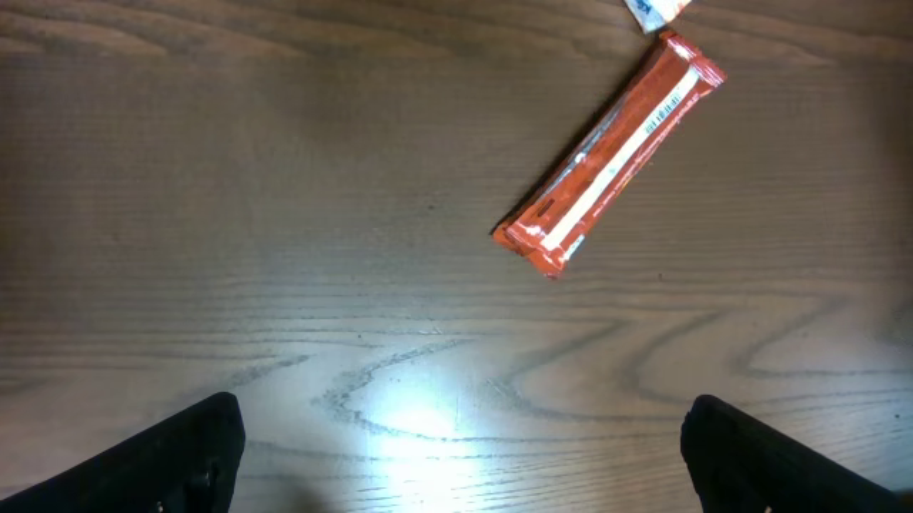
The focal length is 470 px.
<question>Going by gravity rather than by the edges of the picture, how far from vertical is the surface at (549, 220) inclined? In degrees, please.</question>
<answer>82</answer>
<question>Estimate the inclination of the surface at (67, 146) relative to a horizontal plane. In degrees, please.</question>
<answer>0</answer>
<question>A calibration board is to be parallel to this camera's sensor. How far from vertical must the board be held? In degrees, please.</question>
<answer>77</answer>
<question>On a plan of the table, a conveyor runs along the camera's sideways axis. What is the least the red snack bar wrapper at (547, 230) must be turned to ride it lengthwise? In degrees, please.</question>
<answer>50</answer>
